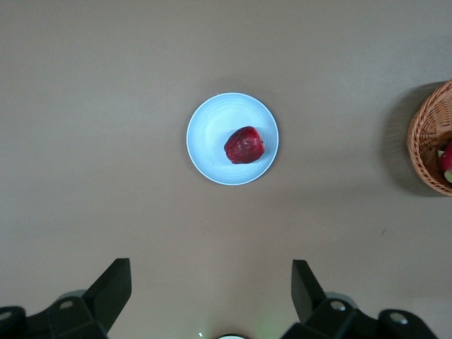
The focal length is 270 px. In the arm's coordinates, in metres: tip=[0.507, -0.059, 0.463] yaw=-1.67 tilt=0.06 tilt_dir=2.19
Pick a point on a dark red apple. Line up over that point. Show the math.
Dark red apple: pixel (244, 147)
Where the gripper would land: (233, 174)
Error right in the picture ≈ 0.024 m
Error up in the picture ≈ 0.061 m
Picture right, in the arm's axes = (cos(yaw), sin(yaw)) = (cos(-1.67), sin(-1.67)) = (-0.099, -0.995)
Picture up, in the arm's axes = (-sin(yaw), cos(yaw)) = (0.995, -0.099)
Move = error right × picture right + error up × picture up = 0.024 × (-0.099, -0.995) + 0.061 × (0.995, -0.099) = (0.058, -0.030) m
Target = tip + move = (0.507, -0.059) + (0.058, -0.030) = (0.565, -0.089) m
Length of the move = √(0.058² + (-0.030)²) = 0.065 m
Lined up before the move (within 0.02 m)? 0.065 ≥ 0.02, so no
